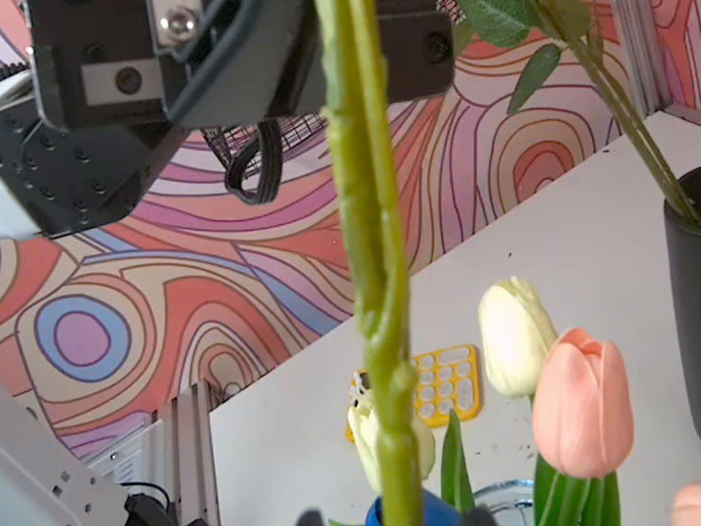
Q: distance from camera to the surface at (434, 182)? [mm]
A: ~850 millimeters
Q: distance from camera to the surface at (183, 283)? [mm]
A: ~809 millimeters
Q: distance from camera to the surface at (439, 141)? [mm]
A: ~826 millimeters
Q: distance from camera to the surface at (143, 51)? [mm]
A: ~158 millimeters
Q: distance from camera to the surface at (673, 56)? [mm]
A: ~804 millimeters
Q: distance from camera to the surface at (225, 419)? [mm]
A: ~808 millimeters
